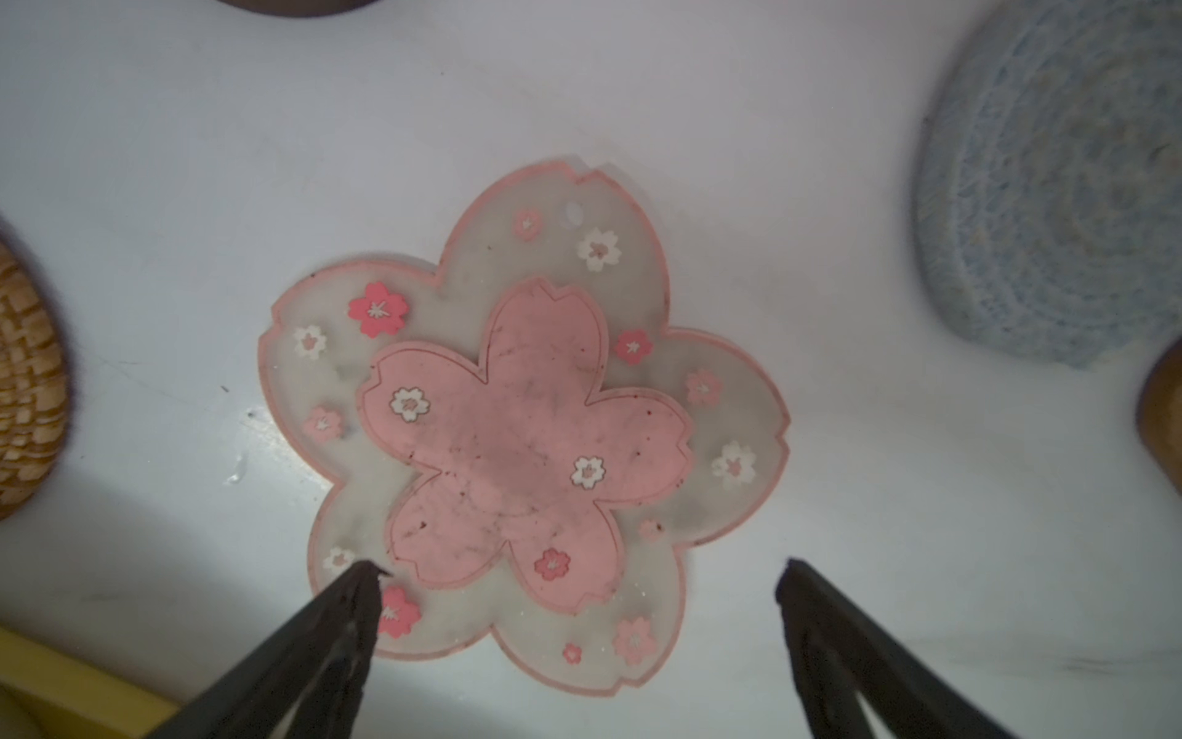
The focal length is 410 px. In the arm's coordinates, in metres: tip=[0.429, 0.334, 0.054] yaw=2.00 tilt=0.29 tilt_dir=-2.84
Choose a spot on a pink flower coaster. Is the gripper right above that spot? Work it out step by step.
Pink flower coaster: at (524, 435)
Where the gripper would land: (567, 499)
Offset right in the picture ≈ -0.013 m
Offset up in the picture ≈ 0.020 m
Picture right, in the arm's axes = (cos(yaw), sin(yaw)) = (cos(2.00), sin(2.00)) = (-0.416, 0.909)
Picture up, in the arm's axes = (-sin(yaw), cos(yaw)) = (-0.909, -0.416)
Move = offset right * picture right + offset up * picture up = -0.013 * (-0.416, 0.909) + 0.020 * (-0.909, -0.416) = (-0.013, -0.020) m
New position = tip + move = (0.429, 0.334) + (-0.013, -0.020) = (0.416, 0.314) m
Distance to move = sqrt((-0.013)^2 + (-0.020)^2) = 0.024 m
Lined up (within 0.02 m)? 0.024 >= 0.02, so no
